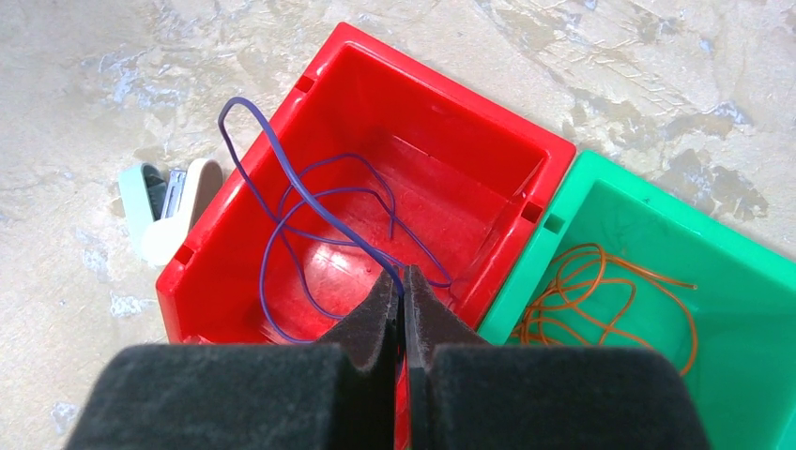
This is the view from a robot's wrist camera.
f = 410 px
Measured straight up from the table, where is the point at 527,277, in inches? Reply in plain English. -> It's 3.2 inches up.
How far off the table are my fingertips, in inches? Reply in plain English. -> I'd estimate 3.6 inches.
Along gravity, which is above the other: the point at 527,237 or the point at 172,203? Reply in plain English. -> The point at 527,237 is higher.
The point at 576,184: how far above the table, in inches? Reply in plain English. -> It's 3.2 inches up.
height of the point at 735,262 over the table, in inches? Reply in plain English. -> It's 3.0 inches up.
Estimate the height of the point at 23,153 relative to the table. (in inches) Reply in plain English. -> It's 0.0 inches up.
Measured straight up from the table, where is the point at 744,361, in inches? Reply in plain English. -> Its height is 2.0 inches.
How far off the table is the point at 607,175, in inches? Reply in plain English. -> It's 3.2 inches up.
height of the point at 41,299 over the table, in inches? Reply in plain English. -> It's 0.0 inches up.
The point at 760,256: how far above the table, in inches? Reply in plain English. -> It's 3.1 inches up.
